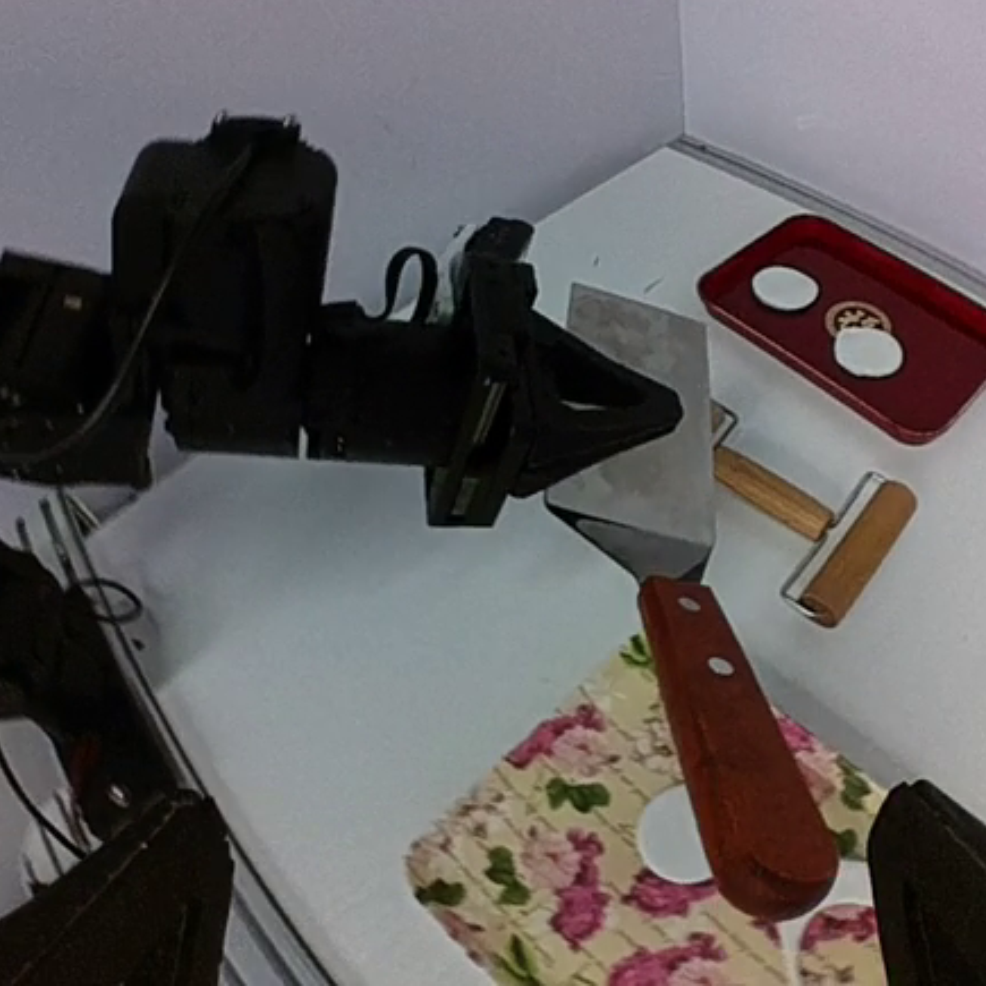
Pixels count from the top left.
If the grey metal blade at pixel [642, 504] were pushed sideways until it fit snugly against the wooden rolling-pin handle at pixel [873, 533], which way would it travel in the photo, right or left?
right
A bar sliding in from the left side of the image would reach which one last, the wooden rolling-pin handle or the grey metal blade?
the wooden rolling-pin handle
If the two objects were slid sideways until they lined up along the camera's line of sight, which would be blocked from view, the wooden rolling-pin handle or the grey metal blade?
the wooden rolling-pin handle
